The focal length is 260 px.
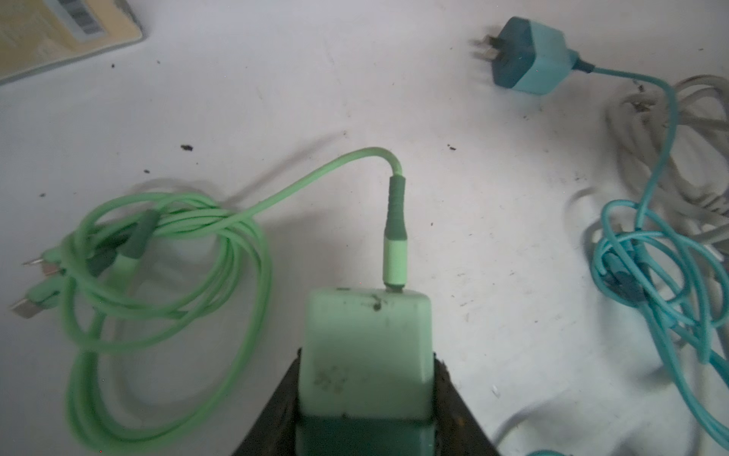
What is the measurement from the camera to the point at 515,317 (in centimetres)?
14.7

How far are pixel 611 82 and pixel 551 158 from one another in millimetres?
117

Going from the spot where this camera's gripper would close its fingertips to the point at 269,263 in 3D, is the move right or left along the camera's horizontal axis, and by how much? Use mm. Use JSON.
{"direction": "left", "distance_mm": 47}

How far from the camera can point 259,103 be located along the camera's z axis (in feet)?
0.525

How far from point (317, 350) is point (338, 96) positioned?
0.149 metres

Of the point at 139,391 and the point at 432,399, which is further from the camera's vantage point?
the point at 139,391

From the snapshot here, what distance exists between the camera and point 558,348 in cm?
14.6

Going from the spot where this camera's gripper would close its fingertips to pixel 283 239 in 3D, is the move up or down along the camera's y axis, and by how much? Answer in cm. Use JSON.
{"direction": "up", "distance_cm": 4.2}

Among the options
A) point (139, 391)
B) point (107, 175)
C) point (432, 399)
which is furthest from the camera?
point (107, 175)

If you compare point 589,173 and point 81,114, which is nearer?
point 81,114

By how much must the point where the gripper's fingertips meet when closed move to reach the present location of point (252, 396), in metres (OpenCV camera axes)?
(-0.049, 0.022, 0.021)

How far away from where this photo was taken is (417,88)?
0.186 m

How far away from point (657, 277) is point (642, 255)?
33mm

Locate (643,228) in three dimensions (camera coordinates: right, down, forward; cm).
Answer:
(19.0, 0.4, 17.3)

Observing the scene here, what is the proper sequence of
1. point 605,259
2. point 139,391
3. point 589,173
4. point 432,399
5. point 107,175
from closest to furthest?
point 432,399 < point 139,391 < point 107,175 < point 605,259 < point 589,173

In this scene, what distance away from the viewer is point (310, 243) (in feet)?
0.458

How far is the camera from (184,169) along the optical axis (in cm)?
14.0

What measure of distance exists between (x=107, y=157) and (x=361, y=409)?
0.556 ft

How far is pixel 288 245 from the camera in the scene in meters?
0.137

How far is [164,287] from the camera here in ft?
0.401

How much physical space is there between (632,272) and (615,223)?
50 millimetres

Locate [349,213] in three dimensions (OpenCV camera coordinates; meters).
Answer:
(-0.008, -0.005, 0.148)

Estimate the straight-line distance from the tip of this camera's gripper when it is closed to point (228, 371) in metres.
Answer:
0.066

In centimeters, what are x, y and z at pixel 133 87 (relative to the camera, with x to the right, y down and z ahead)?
(-13.5, -7.4, 14.9)

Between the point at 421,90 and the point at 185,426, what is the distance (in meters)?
0.220

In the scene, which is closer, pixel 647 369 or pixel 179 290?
pixel 179 290

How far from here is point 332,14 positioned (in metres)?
0.194
